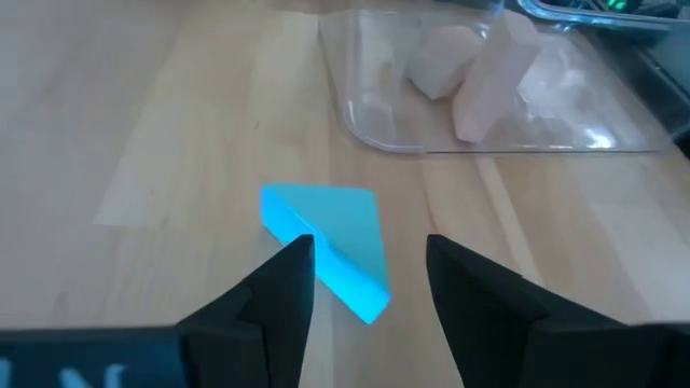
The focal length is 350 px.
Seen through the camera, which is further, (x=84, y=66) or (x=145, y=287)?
(x=84, y=66)

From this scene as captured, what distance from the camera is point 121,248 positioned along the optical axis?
12.8cm

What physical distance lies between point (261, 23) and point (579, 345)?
0.812 ft

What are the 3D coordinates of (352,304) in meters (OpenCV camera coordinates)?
(0.003, 0.039, 0.122)

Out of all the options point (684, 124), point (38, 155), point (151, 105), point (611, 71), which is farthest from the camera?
point (611, 71)

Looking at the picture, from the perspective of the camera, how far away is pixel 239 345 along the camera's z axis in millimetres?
45

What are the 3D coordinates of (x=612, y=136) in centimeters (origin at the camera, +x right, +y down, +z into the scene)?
(16.9, -3.7, 21.7)

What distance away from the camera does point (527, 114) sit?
0.709 ft

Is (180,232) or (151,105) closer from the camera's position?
(180,232)

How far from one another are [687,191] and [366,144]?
18.5cm

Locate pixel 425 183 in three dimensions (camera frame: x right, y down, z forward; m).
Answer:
(0.039, -0.005, 0.169)

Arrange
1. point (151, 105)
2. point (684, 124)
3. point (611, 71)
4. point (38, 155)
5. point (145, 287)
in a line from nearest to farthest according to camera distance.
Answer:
1. point (145, 287)
2. point (38, 155)
3. point (151, 105)
4. point (684, 124)
5. point (611, 71)

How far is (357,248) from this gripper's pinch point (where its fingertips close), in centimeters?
1.1

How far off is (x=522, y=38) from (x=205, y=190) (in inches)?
6.20

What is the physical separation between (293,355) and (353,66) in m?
0.185

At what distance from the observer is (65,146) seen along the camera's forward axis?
15.1cm

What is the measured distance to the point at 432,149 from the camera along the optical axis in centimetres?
18.4

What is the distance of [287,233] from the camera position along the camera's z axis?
0.132 meters

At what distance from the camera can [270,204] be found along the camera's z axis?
13.1 cm

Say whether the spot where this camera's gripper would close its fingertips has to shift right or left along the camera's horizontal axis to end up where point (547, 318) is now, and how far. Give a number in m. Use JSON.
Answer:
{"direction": "right", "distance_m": 0.024}

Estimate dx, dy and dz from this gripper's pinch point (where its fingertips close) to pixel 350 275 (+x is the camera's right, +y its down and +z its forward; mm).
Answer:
(-8, 8, 7)

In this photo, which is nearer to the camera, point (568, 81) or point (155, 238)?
point (155, 238)

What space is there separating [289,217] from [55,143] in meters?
0.114

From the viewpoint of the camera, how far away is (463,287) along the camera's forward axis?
3.34 inches

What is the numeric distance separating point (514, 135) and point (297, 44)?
146mm

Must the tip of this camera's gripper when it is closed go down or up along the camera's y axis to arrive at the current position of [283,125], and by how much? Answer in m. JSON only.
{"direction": "up", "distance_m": 0.054}

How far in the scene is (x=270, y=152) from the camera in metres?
0.166
